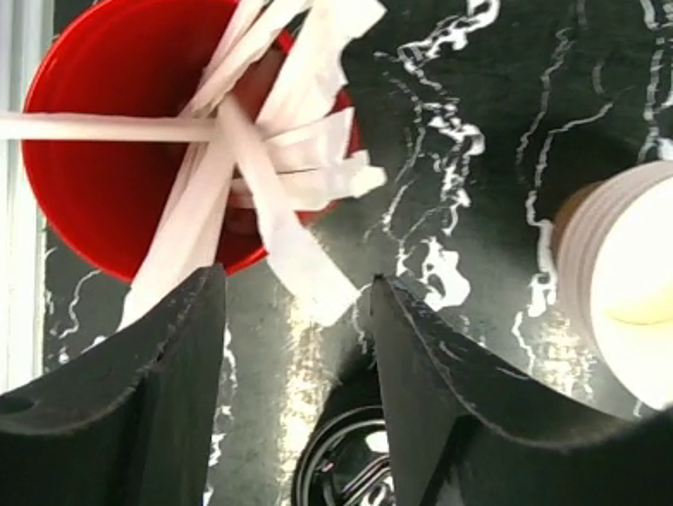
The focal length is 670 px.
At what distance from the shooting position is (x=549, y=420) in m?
0.07

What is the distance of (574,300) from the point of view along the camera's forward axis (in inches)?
10.01

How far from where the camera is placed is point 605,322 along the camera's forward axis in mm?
230

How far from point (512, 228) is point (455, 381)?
29.1 centimetres

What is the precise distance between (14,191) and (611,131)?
371 millimetres

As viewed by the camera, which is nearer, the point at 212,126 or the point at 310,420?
the point at 212,126

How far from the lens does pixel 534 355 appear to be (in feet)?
1.23

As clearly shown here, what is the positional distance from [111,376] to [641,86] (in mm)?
336

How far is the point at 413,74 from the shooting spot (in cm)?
35.8

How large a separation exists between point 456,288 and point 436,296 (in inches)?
0.48

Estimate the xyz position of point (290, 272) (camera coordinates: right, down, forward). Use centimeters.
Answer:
(-1.2, 0.5, 17.7)

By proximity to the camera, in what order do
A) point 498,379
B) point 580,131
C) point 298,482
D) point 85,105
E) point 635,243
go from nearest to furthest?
point 498,379 < point 635,243 < point 85,105 < point 298,482 < point 580,131

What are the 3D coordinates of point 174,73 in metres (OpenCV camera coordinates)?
(-0.081, -0.091, 0.329)

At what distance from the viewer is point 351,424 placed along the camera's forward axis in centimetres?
31.7

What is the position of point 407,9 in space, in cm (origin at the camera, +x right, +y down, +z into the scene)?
(3.8, -13.1, 35.4)

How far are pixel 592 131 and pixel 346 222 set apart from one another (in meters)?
0.14

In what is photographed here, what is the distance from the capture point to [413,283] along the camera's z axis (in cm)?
37.6

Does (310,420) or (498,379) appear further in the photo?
(310,420)

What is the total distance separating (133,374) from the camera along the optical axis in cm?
8.5

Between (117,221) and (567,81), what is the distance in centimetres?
23.8

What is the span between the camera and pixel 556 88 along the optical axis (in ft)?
1.15

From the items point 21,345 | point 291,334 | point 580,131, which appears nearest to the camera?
point 580,131

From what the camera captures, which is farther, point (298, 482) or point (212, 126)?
point (298, 482)
